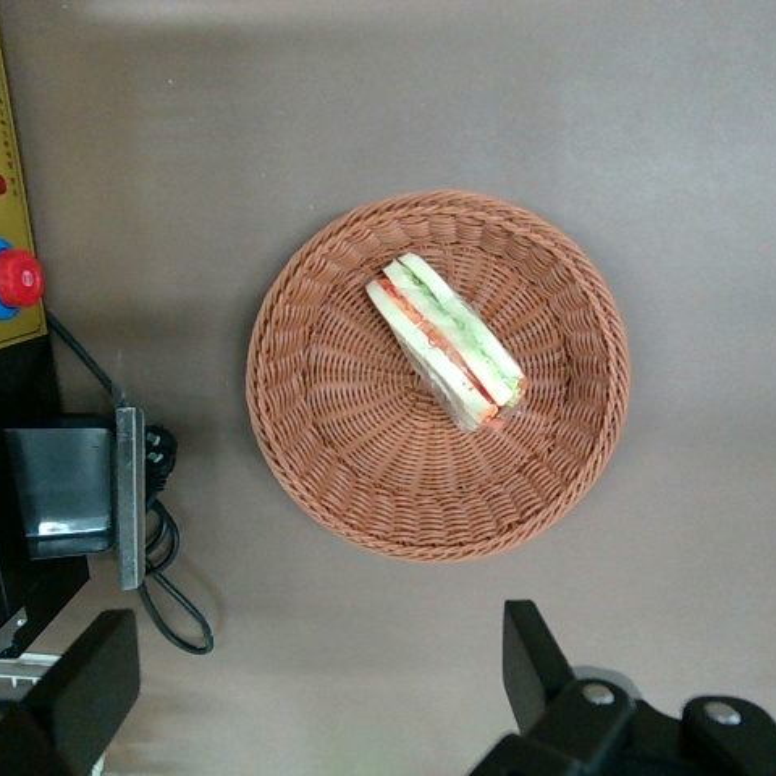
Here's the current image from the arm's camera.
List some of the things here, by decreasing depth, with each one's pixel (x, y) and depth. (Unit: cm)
round wicker basket: [341, 419], 52.6 cm
wrapped sandwich: [476, 379], 41.0 cm

